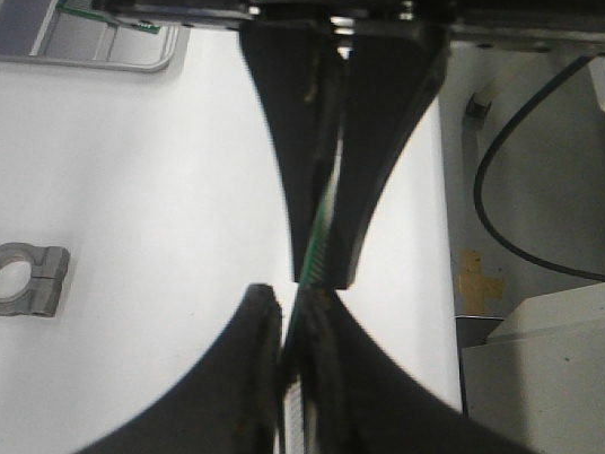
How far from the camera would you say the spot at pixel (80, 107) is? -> About 14.3in from the camera.
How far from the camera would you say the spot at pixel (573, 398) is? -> About 26.1in from the camera.
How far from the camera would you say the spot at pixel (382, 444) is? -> About 2.5in from the camera.
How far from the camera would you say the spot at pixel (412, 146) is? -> About 14.0in from the camera.
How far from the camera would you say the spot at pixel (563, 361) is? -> About 27.0in from the camera.
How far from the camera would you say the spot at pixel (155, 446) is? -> About 2.4in from the camera.
